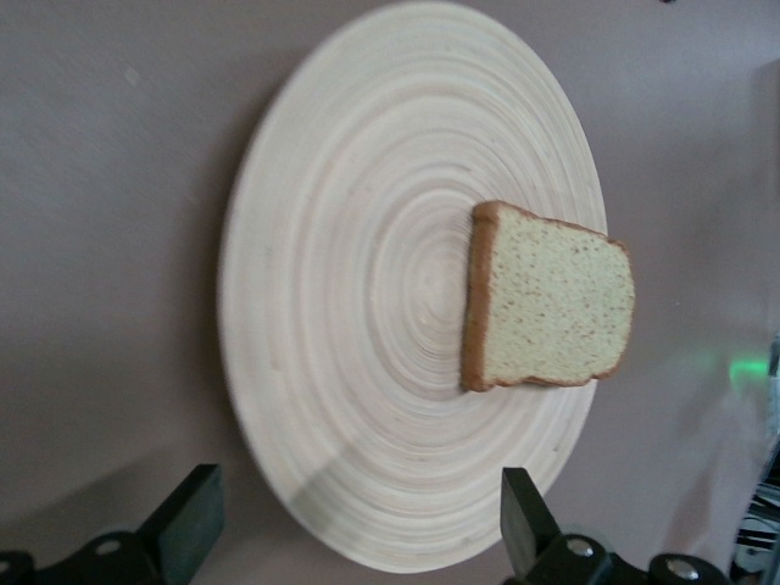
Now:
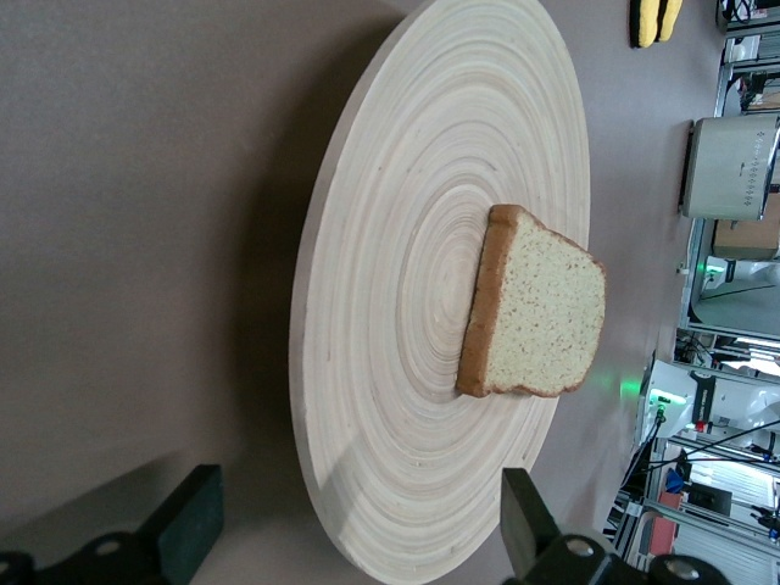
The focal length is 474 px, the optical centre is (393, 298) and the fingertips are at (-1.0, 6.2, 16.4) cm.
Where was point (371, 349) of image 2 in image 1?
[340, 356]
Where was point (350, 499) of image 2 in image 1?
[332, 499]
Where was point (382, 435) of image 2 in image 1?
[366, 434]
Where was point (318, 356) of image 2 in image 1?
[258, 367]
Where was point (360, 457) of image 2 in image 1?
[337, 456]
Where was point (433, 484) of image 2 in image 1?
[440, 478]
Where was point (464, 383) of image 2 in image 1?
[467, 379]
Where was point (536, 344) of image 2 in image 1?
[545, 333]
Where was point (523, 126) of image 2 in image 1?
[493, 122]
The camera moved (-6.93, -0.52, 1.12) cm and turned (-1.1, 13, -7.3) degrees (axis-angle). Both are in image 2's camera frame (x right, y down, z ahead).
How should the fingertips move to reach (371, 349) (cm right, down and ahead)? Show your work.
Match in image 1: (340, 356)
Lens distortion: small
Without the rotation = (340, 356) rotated by (1.1, -13, 7.3) degrees = (220, 335)
Parallax in x = 220 - 371 = -151 px
Pixels from centre = 220 - 393 = -173 px
Depth = (focal length × move right - pixels from centre × move ahead) / parallax = (474 × (-6.93) - (-173) × 1.12) / (-151) = (-3284.82 - (-193.76)) / (-151) = -3091.06 / (-151) = 20.5 cm
Right of the camera = (x - centre x) × depth / focal length = (371 - 393) × 20.5 / 474 = -1.0 cm
Down from the camera = (y - centre y) × depth / focal length = (349 - 298) × 20.5 / 474 = 2.2 cm
Offset = (right, down, depth) - fingertips = (-1.0, 2.2, 20.5) - (-1.0, 6.2, 16.4) = (0.0, -4.0, 4.1) cm
Would closing now pinch that exact spot? no
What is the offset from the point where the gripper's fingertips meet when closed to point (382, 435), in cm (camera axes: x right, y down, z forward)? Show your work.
Match in image 1: (366, 434)
Lens distortion: small
Without the rotation = (366, 434) rotated by (1.1, -13, 7.3) degrees = (238, 418)
Parallax in x = 238 - 382 = -144 px
Pixels from centre = 238 - 393 = -155 px
Depth = (focal length × move right - pixels from centre × move ahead) / parallax = (474 × (-6.93) - (-155) × 1.12) / (-144) = (-3284.82 - (-173.6)) / (-144) = -3111.22 / (-144) = 21.6 cm
Right of the camera = (x - centre x) × depth / focal length = (382 - 393) × 21.6 / 474 = -0.5 cm
Down from the camera = (y - centre y) × depth / focal length = (435 - 298) × 21.6 / 474 = 6.2 cm
Offset = (right, down, depth) - fingertips = (-0.5, 6.2, 21.6) - (-1.0, 6.2, 16.4) = (0.5, 0.0, 5.2) cm
Would closing now pinch that exact spot? no
